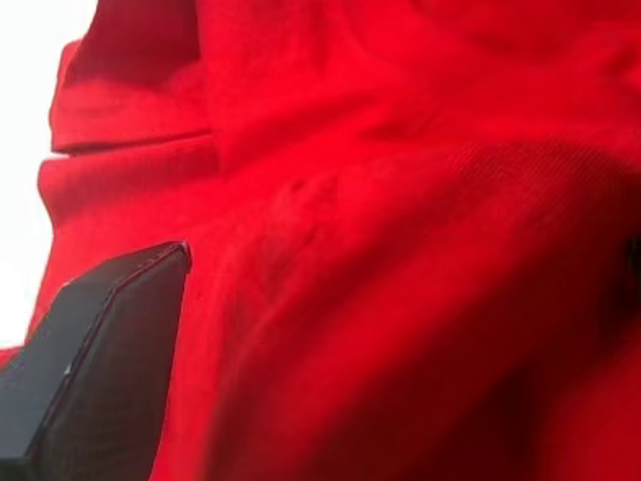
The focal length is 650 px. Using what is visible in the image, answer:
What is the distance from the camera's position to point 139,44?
0.200m

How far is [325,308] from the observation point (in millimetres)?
92

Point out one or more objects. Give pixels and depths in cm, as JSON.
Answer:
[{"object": "red fabric", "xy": [434, 191], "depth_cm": 9.2}]

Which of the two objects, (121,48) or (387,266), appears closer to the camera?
(387,266)

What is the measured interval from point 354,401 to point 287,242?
0.027m

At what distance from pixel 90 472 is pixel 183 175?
0.405 ft

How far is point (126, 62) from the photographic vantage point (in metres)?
0.200

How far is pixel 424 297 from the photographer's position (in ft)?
0.291

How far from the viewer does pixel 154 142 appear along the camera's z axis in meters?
0.189

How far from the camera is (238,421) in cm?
9.3

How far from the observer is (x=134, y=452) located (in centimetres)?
7.8

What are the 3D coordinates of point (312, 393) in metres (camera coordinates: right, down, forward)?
(-0.001, 0.021, 0.089)

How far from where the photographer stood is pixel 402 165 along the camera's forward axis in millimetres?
97

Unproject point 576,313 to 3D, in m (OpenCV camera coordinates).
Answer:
(0.039, 0.011, 0.097)

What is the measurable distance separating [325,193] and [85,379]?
0.160 ft

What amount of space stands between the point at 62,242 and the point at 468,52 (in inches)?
5.08
